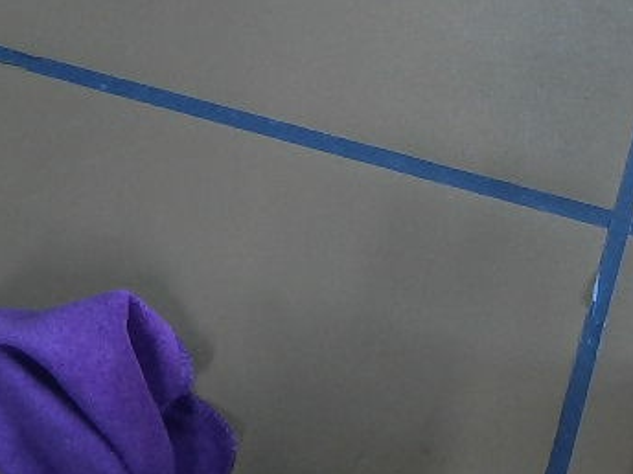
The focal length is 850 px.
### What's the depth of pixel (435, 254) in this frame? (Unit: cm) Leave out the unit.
43.5

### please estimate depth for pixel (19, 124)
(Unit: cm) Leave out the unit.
48.9

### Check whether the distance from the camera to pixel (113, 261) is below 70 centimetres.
Yes

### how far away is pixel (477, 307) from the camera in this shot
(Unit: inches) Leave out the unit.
16.7

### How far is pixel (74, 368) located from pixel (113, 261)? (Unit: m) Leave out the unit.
0.111

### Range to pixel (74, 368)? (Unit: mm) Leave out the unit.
358

